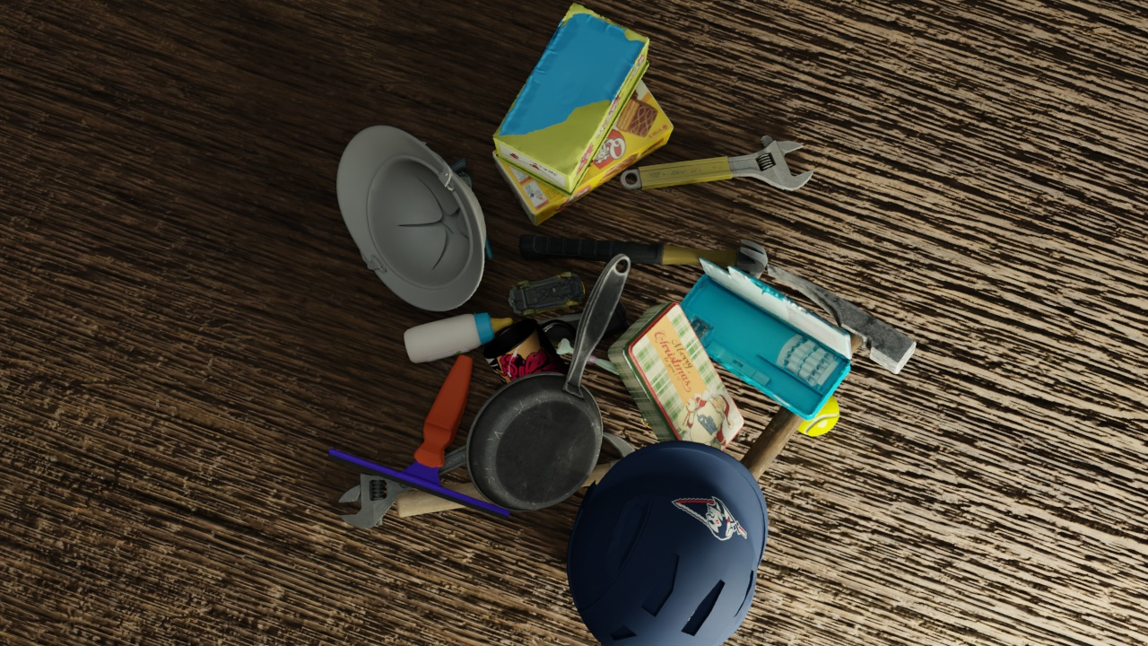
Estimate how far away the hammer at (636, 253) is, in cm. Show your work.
Edge pixels: (519, 239), (768, 259)
Physical size parallel to the image plane ~ 33.6 cm
Apparent size = sqrt((768 - 519)**2 + (259 - 239)**2) = 250 px
Focal length ~ 820 px
Depth = focal length * physical size / apparent size = 820 * 33.6 / 250 = 110.2 cm
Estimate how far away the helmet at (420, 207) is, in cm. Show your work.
Edge pixels: (344, 151), (479, 286)
Physical size parallel to the image plane ~ 25.6 cm
Apparent size = sqrt((479 - 344)**2 + (286 - 151)**2) = 191 px
Depth = focal length * physical size / apparent size = 820 * 25.6 / 191 = 109.9 cm
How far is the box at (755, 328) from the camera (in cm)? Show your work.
Edge pixels: (686, 294), (839, 385)
Physical size parallel to the image plane ~ 22.2 cm
Apparent size = sqrt((839 - 686)**2 + (385 - 294)**2) = 178 px
Depth = focal length * physical size / apparent size = 820 * 22.2 / 178 = 102.3 cm
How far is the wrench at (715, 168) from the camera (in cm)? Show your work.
Edge pixels: (623, 172), (813, 173)
Physical size parallel to the image plane ~ 26.9 cm
Apparent size = sqrt((813 - 623)**2 + (173 - 172)**2) = 190 px
Depth = focal length * physical size / apparent size = 820 * 26.9 / 190 = 116.1 cm
